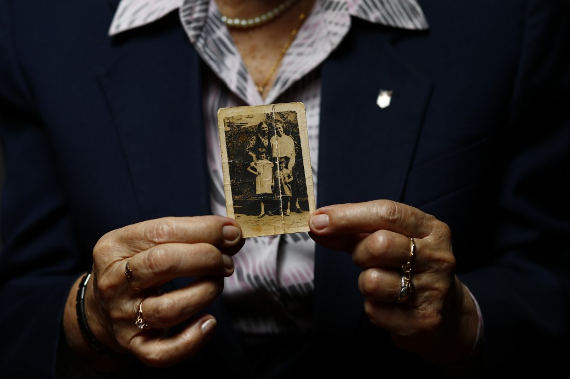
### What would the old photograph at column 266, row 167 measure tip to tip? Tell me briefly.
8.2 cm or so.

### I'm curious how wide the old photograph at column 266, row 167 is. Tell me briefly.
5.5 cm

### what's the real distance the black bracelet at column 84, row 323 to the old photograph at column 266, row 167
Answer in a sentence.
The distance is about 17.3 cm.

